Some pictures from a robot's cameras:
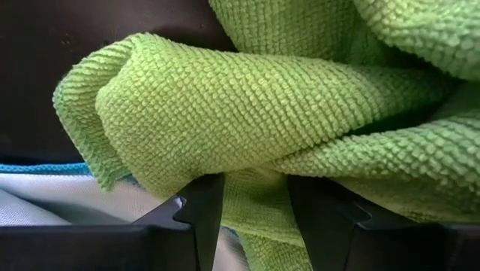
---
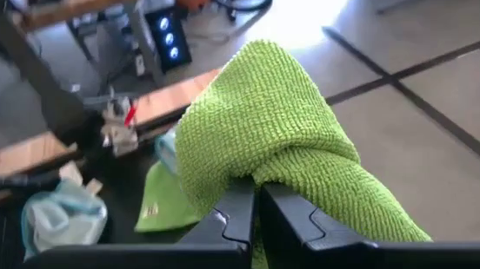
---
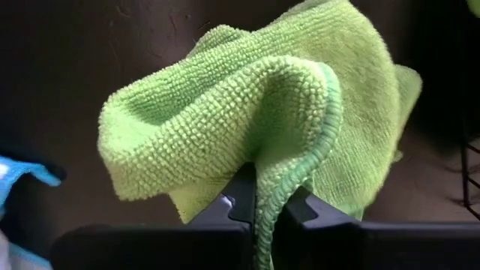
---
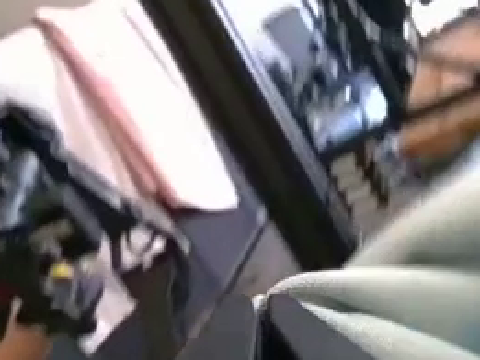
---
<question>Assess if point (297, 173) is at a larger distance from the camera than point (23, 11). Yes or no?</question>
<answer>no</answer>
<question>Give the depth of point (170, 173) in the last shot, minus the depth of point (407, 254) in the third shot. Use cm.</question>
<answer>320.8</answer>
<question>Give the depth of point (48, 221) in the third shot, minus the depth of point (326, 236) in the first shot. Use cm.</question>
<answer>11.4</answer>
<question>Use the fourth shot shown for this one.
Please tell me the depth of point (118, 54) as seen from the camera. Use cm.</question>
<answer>331.6</answer>
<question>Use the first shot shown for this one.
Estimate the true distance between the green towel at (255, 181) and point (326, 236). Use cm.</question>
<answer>3.4</answer>
